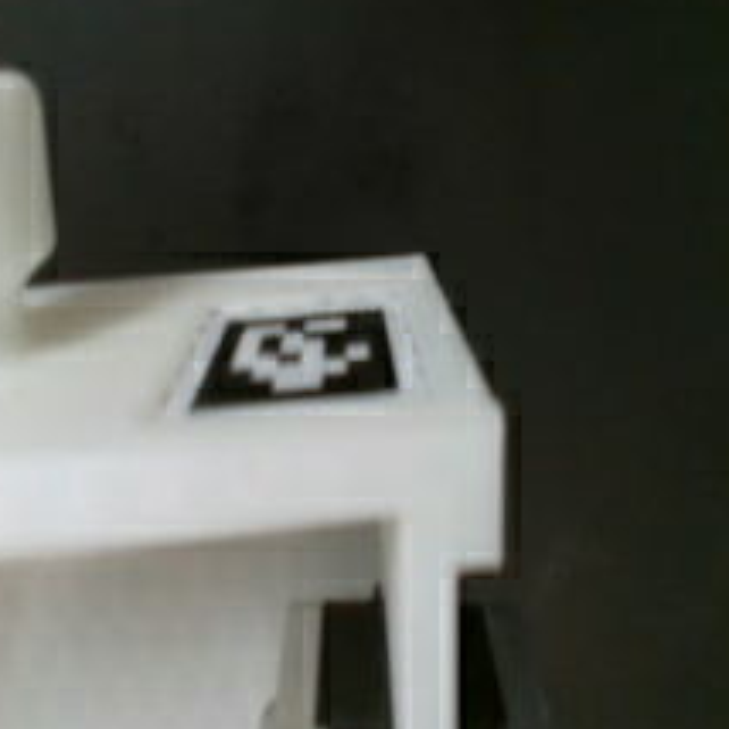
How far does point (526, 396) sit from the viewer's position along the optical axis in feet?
0.47

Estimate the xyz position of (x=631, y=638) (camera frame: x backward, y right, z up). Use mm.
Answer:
(-156, 77, -44)

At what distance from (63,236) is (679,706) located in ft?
0.61

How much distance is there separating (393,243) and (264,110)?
3.6cm

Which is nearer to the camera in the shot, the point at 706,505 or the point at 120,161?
the point at 120,161

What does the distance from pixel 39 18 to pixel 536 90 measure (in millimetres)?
115

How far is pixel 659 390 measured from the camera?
0.14 meters

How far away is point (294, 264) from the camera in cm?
13.4

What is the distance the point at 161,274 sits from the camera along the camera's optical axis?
0.434 feet

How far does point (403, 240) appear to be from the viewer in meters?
0.13

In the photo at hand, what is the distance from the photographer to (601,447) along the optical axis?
146 mm

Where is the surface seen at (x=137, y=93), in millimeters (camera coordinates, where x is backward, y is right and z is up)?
(-125, -53, 35)

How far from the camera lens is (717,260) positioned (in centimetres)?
13.8

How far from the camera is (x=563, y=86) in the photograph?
5.09 inches

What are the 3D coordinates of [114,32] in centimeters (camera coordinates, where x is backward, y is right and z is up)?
(-12.3, -5.7, 4.3)

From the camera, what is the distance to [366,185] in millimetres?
131

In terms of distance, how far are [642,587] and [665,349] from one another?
0.130 ft

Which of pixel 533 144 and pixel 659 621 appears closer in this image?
pixel 533 144

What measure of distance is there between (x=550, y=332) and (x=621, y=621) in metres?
0.06

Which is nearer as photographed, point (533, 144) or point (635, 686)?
point (533, 144)
